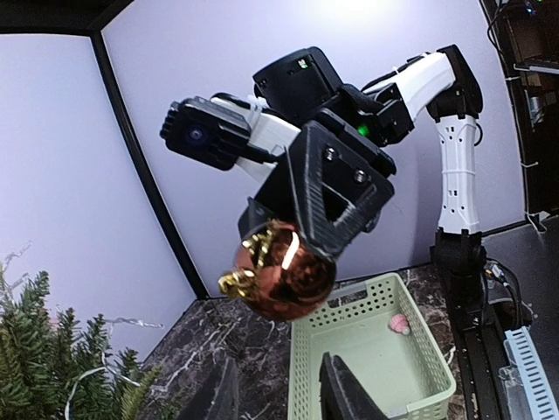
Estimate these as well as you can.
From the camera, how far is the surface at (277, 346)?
581 mm.
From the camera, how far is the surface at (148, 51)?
732 mm.
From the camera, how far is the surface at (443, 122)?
412 mm.
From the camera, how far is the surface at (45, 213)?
558 mm.
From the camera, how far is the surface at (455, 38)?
494 mm.
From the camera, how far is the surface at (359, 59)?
587 mm.
